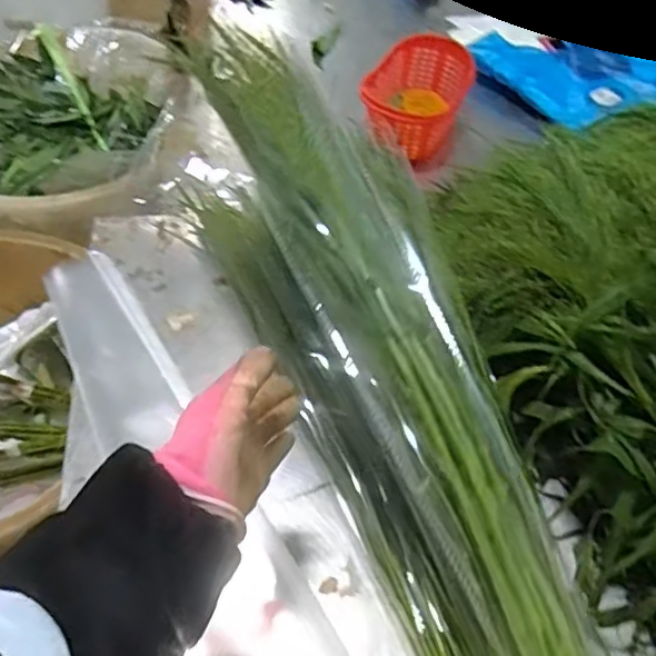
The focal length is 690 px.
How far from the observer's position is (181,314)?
841mm

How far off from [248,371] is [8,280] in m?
1.128

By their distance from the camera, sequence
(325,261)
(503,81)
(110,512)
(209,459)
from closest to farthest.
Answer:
1. (110,512)
2. (209,459)
3. (325,261)
4. (503,81)

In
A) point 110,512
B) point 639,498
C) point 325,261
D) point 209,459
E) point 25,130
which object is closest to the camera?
point 110,512

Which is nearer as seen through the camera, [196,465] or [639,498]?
[196,465]

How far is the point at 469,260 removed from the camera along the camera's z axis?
2.344 ft

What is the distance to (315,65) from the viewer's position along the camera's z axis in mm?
1171

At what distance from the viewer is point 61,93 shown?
1.714 metres

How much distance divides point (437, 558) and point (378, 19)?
102.4cm

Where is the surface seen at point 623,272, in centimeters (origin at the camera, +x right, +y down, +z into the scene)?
(26.4, -4.9, 61.5)

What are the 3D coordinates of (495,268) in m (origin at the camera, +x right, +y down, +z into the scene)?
(0.167, -0.059, 0.687)

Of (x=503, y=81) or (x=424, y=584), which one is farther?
(x=503, y=81)

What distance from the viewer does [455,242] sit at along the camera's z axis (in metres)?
0.747

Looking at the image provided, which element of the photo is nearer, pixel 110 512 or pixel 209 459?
pixel 110 512

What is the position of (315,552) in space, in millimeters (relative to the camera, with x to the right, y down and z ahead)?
(-13, 219, 673)

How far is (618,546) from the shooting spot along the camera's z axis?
23.91 inches

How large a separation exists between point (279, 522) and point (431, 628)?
17.4 cm

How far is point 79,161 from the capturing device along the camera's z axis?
53.76 inches

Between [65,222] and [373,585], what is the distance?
1.013 m

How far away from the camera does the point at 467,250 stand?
731 millimetres

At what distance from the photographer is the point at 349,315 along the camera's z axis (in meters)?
0.488

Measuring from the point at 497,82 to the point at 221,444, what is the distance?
92.9 cm

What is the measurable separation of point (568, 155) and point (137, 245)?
549 mm
